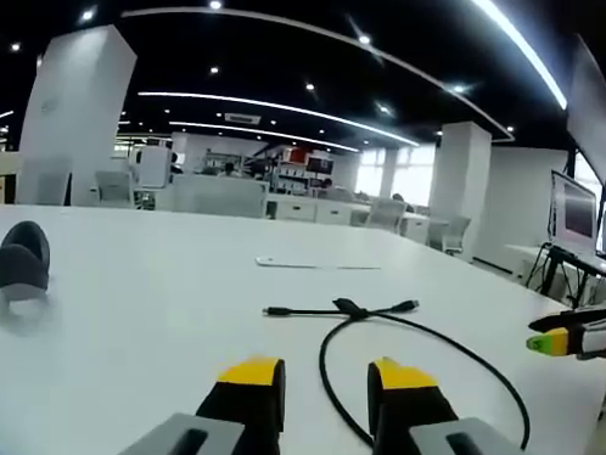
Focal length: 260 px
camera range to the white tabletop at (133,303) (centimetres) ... 28.6
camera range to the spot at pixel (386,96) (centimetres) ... 395.2
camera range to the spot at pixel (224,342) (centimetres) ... 25.5
